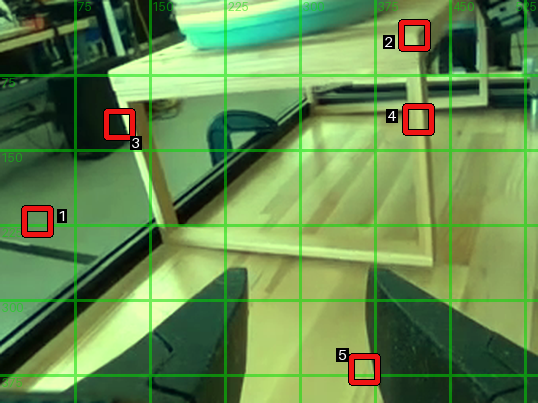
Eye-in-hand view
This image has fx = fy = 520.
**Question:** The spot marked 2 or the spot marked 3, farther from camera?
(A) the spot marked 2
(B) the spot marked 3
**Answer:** (B) the spot marked 3

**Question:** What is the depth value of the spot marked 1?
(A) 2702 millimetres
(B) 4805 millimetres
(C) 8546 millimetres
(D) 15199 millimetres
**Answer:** (A) 2702 millimetres

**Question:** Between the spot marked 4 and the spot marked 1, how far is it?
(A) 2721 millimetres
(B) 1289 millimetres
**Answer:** (A) 2721 millimetres

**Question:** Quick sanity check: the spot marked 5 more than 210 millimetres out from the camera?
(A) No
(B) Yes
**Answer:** (B) Yes

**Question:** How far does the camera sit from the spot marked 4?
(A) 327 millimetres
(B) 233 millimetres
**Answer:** (A) 327 millimetres

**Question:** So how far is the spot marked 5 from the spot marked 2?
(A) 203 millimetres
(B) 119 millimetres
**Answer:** (A) 203 millimetres

